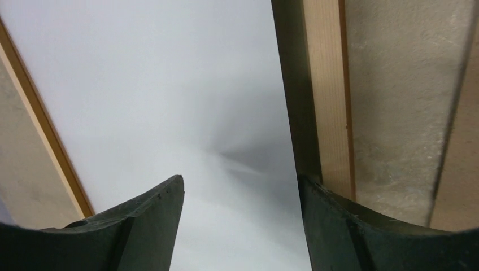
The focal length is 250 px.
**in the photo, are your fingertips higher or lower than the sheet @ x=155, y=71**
lower

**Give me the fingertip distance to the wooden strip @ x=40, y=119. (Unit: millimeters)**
274

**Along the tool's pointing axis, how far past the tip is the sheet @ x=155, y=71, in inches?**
3.3

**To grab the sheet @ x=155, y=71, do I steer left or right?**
left

